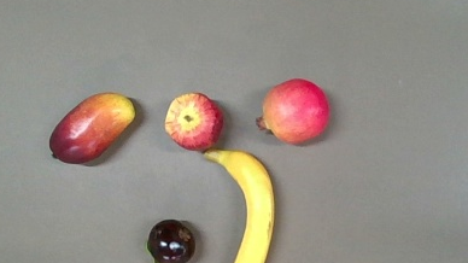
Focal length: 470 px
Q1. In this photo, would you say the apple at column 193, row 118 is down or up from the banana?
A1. Up.

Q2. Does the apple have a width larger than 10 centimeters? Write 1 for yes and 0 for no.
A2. 0

